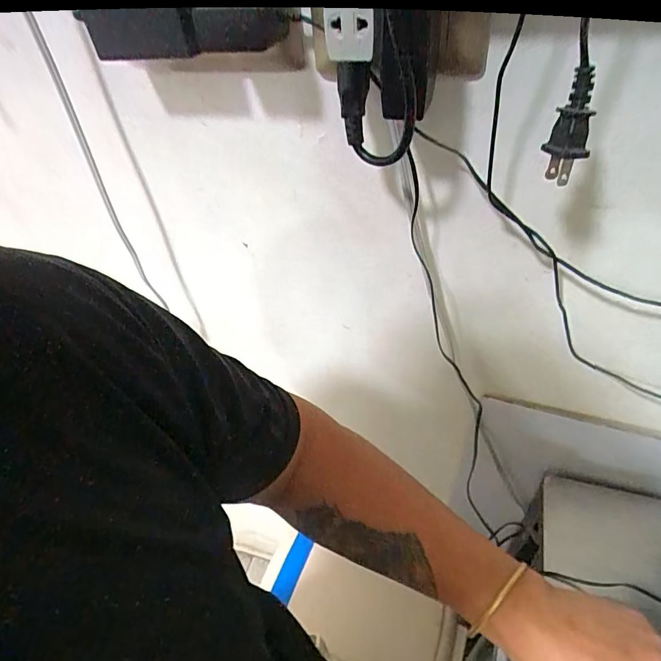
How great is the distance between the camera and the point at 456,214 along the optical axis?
0.379 meters

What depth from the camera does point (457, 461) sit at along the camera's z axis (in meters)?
0.635

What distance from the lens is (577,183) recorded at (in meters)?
0.334

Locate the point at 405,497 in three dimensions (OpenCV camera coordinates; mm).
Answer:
(60, 134, 363)

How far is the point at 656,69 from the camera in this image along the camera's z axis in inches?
10.45

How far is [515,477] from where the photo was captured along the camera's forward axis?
574mm

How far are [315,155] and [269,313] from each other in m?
0.227

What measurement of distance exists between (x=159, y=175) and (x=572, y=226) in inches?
15.15

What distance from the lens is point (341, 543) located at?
0.361 m

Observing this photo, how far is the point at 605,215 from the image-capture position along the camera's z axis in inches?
13.59

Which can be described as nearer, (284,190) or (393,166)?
(393,166)

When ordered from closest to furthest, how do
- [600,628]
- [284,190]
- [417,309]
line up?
[600,628] → [284,190] → [417,309]

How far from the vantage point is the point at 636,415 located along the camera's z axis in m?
0.486

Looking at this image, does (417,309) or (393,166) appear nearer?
(393,166)

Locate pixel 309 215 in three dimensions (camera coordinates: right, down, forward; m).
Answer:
(-0.020, -0.110, 0.433)

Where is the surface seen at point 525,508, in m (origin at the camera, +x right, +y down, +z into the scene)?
(0.253, 0.230, 0.588)

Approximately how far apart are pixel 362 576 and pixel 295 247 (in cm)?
65.9

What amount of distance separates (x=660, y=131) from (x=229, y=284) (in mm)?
419

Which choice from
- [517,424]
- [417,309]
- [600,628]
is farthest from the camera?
[517,424]

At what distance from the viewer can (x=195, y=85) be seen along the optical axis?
1.239 ft

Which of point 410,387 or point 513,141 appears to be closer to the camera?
point 513,141

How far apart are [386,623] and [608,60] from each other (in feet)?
2.794

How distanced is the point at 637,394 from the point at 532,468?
0.154m
